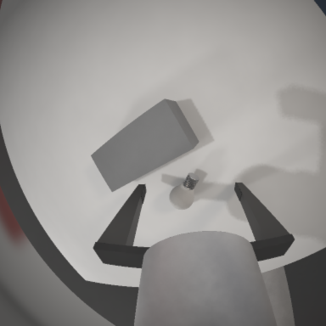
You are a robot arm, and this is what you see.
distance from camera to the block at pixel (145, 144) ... 135 mm
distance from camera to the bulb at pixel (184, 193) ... 148 mm
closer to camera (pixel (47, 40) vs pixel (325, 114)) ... pixel (325, 114)
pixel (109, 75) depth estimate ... 162 mm
